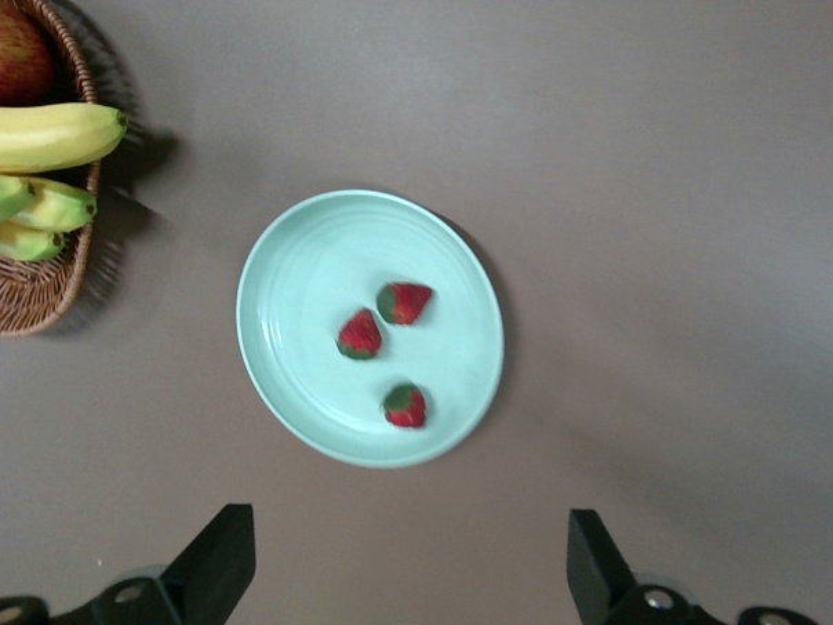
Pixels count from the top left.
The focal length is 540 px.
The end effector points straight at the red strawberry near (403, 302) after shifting 1.8 centimeters to the left and 6.8 centimeters up.
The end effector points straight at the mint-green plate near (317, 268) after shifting 8.4 centimeters to the left and 9.2 centimeters up.
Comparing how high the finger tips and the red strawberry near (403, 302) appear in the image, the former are lower.
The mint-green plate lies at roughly 39.1 centimeters from the camera.
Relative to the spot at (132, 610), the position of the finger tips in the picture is higher.
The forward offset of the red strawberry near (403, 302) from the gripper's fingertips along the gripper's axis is 19.6 centimeters.
